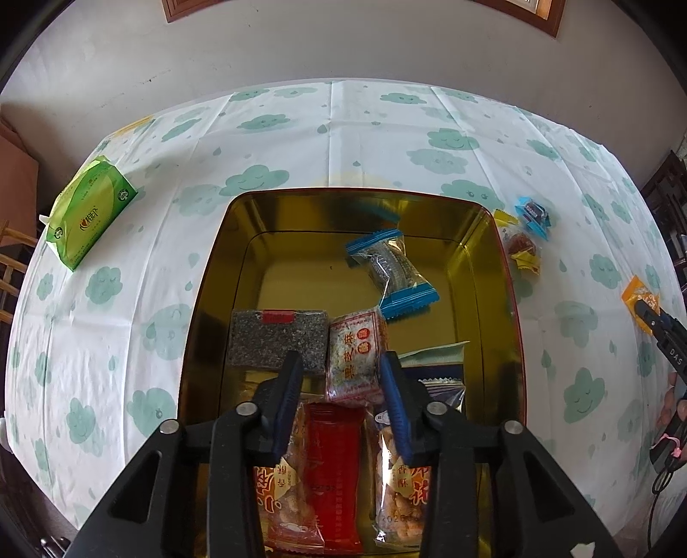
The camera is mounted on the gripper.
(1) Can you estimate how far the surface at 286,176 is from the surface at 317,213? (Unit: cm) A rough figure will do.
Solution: About 9 centimetres, straight-line.
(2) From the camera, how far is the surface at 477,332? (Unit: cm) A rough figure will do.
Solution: Roughly 17 centimetres.
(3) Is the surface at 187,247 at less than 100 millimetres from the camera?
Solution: no
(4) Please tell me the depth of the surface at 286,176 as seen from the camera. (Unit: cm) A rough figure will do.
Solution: The camera is 23 centimetres from the surface at 286,176.
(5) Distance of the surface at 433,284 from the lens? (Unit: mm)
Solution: The surface at 433,284 sits about 184 millimetres away.
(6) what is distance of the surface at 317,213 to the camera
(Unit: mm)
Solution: 174 millimetres.
